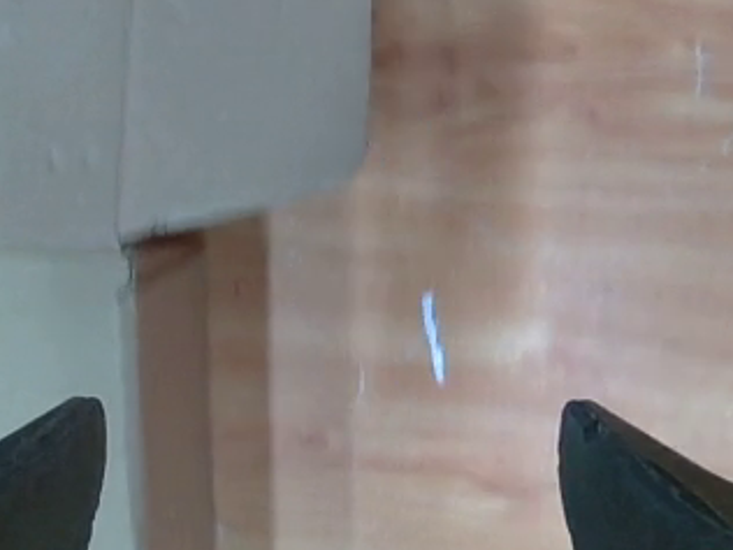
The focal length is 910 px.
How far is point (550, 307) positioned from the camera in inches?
10.27

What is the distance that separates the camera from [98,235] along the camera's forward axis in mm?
204

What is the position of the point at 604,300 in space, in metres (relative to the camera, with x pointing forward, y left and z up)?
(0.259, -0.068, -0.007)

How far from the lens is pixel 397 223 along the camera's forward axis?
10.22 inches

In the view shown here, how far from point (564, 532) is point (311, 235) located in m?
0.117

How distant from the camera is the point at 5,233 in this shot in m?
0.206

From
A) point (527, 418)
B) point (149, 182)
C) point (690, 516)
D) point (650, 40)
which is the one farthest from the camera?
point (527, 418)

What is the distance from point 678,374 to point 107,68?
0.176 meters

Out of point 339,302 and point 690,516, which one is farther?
point 339,302

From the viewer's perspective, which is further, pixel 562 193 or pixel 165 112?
pixel 562 193

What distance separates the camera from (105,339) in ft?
0.889

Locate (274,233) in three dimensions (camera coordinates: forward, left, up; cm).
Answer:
(26.3, 2.7, 1.2)

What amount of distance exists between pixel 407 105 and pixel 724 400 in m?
0.124

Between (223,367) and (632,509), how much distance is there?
174 mm

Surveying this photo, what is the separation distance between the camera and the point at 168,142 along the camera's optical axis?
204 mm

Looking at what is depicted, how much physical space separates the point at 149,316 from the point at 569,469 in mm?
112

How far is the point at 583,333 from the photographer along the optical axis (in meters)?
0.261

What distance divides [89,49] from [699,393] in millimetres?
190

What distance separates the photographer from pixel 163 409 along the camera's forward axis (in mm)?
227

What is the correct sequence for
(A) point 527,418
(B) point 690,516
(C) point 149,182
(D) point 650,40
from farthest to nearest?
1. (A) point 527,418
2. (D) point 650,40
3. (C) point 149,182
4. (B) point 690,516

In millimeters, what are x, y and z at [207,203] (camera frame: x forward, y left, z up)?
(201, 36, 16)

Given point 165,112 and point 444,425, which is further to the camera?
point 444,425

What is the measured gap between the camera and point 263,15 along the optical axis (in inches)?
8.09
